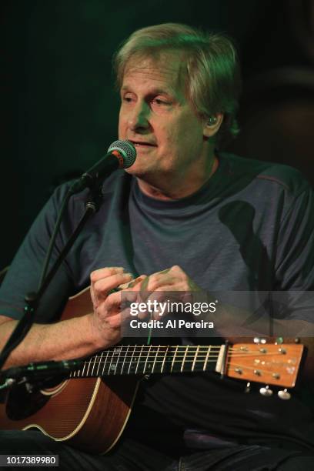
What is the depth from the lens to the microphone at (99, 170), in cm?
495.0
